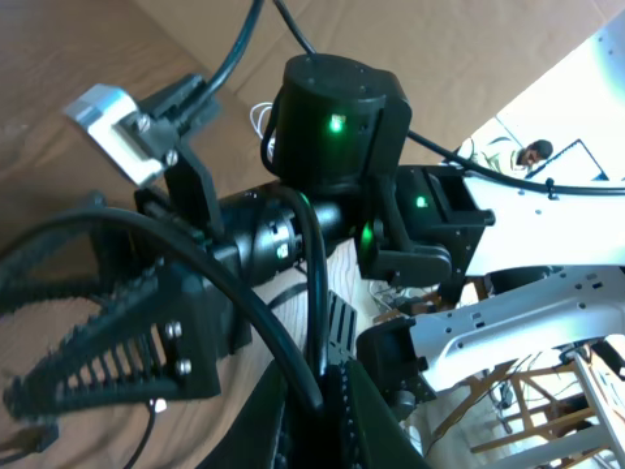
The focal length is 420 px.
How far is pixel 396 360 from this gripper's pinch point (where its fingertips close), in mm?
343

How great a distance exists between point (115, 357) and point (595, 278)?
0.385 m

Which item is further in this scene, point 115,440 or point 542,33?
point 542,33

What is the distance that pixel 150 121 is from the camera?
183 millimetres

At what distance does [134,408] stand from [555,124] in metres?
3.406

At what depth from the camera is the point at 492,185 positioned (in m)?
0.290

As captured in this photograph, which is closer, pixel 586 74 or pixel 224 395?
pixel 224 395

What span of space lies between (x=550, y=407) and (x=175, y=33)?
2.451 meters

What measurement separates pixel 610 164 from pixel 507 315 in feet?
11.115

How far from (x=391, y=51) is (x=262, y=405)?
0.806 metres

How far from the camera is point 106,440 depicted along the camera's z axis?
33.8cm

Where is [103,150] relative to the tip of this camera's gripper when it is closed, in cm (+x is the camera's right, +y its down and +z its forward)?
(-9.1, -7.0, 8.7)

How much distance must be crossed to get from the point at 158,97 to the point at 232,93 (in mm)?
736

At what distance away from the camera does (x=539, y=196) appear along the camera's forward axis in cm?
28.9

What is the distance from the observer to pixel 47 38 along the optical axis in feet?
1.938

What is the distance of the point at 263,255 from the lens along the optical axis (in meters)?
0.230

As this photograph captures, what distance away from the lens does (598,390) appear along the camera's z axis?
5.534 feet

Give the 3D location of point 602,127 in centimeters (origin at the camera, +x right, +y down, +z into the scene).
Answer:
(206.8, -76.6, 295.4)

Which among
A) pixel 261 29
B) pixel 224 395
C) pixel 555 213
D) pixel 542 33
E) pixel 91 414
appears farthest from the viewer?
pixel 261 29

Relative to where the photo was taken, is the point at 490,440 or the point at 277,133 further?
the point at 490,440

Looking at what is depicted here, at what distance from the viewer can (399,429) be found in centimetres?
6.1

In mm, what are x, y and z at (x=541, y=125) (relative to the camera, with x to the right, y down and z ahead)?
(1671, -795, 3045)

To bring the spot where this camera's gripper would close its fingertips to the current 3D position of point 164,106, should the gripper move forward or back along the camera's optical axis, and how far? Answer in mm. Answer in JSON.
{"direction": "forward", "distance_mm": 92}

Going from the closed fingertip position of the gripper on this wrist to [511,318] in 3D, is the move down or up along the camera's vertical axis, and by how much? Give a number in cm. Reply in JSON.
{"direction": "down", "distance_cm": 4.3}

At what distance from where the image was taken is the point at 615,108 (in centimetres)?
289.1

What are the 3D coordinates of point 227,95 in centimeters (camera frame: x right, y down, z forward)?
(-17.5, -28.4, 87.0)

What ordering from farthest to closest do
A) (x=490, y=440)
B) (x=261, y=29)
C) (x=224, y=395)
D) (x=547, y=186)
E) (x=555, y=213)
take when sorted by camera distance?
(x=490, y=440), (x=261, y=29), (x=224, y=395), (x=547, y=186), (x=555, y=213)
